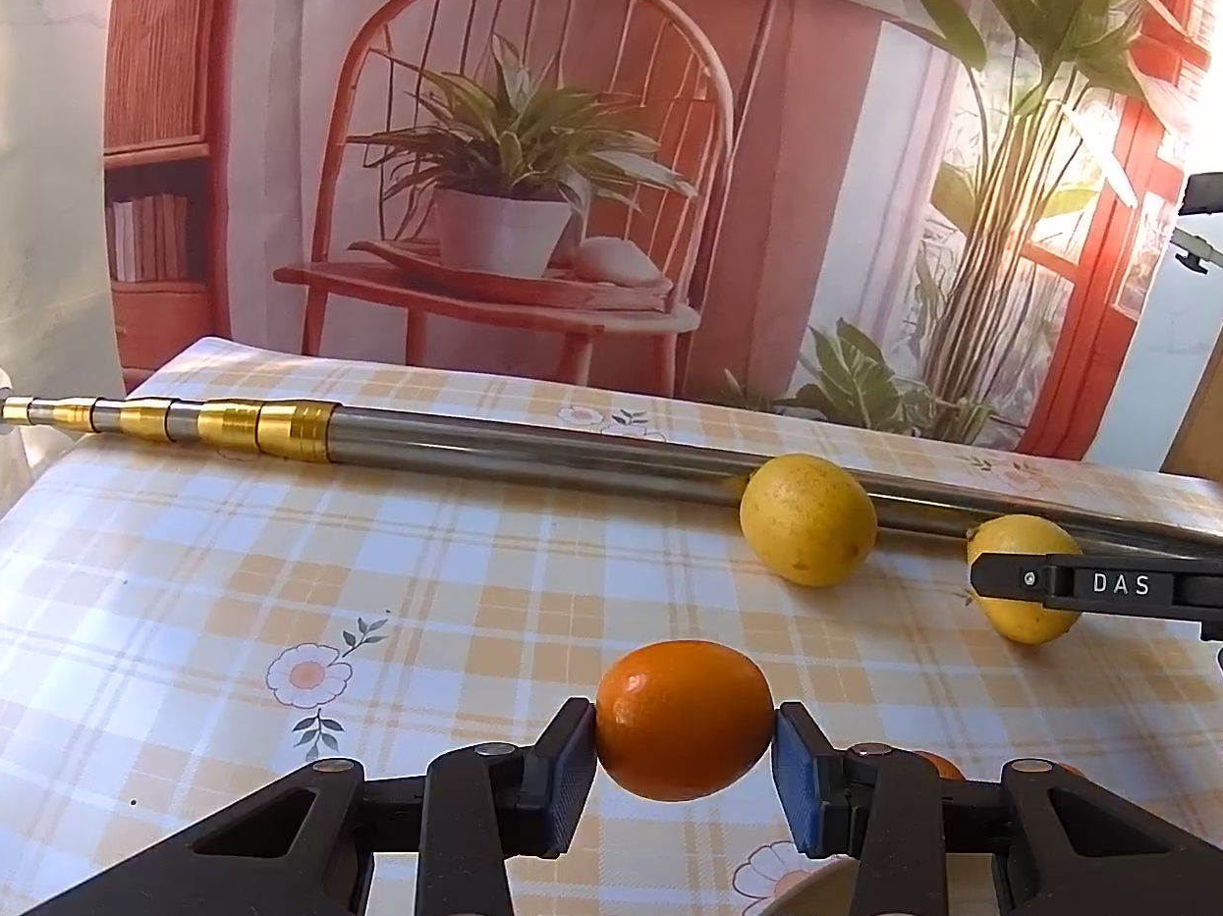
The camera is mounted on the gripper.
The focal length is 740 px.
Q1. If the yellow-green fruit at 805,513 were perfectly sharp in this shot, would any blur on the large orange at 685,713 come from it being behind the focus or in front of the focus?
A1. in front of the focus

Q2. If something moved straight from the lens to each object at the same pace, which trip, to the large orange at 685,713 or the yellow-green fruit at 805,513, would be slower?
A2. the yellow-green fruit

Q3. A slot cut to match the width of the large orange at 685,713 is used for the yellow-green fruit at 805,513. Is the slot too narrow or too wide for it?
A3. too narrow

